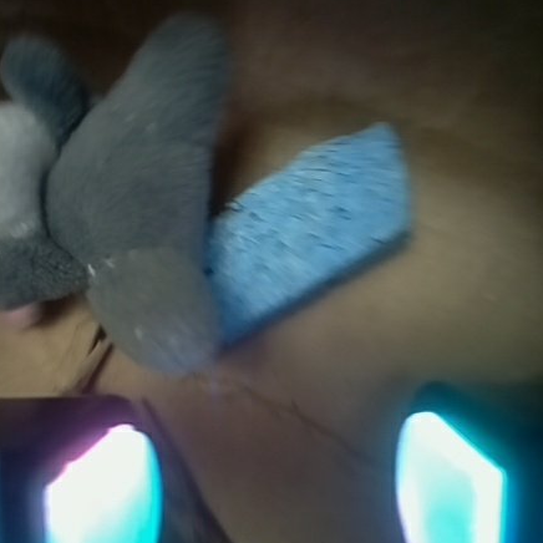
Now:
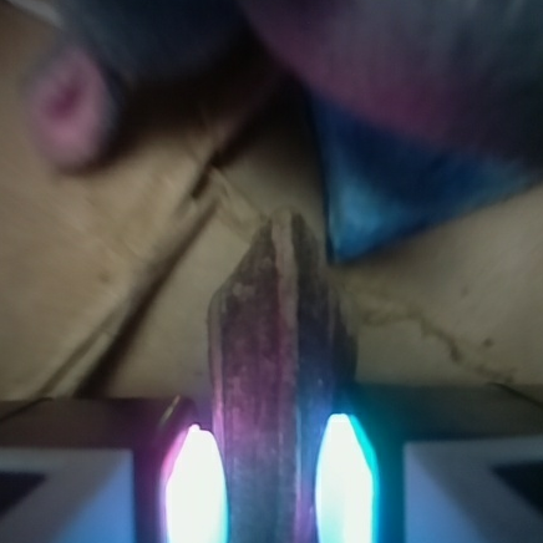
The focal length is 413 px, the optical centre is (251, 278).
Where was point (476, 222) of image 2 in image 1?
[273, 330]
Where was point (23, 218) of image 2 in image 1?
[8, 355]
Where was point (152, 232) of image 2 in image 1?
[82, 358]
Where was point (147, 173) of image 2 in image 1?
[75, 322]
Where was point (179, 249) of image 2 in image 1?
[99, 366]
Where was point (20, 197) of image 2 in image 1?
[5, 342]
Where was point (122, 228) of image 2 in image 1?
[65, 357]
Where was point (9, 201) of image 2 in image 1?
out of view
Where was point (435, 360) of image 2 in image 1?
[262, 419]
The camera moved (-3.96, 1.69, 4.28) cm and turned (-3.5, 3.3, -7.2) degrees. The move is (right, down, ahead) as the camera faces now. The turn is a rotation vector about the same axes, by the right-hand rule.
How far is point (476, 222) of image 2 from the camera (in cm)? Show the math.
In image 1: (273, 330)
Lens distortion: small
Without the rotation = (273, 330) rotated by (3.5, -3.3, 7.2) degrees = (244, 305)
Parallax in x = 244 - 476 = -232 px
Pixels from centre = 244 - 251 = -7 px
Depth = (focal length * move right - pixels from centre * move ahead) / parallax = (413 * (-3.96) - (-7) * 4.28) / (-232) = (-1635.48 - (-29.96)) / (-232) = -1605.52 / (-232) = 6.9 cm
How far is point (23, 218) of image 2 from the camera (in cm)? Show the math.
In image 1: (8, 355)
Lens distortion: too large to triangulate
Estimated depth: about 7.4 cm
